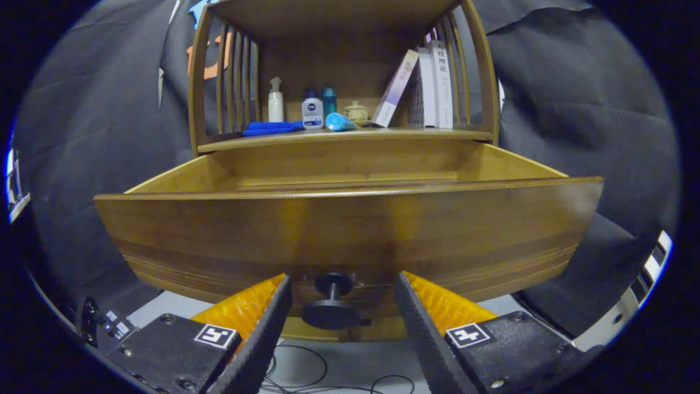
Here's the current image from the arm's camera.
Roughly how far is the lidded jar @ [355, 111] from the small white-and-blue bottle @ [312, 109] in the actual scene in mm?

128

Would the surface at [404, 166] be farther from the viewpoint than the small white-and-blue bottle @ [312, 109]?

no

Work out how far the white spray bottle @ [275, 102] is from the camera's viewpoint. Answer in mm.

596

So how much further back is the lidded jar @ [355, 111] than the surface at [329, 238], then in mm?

446

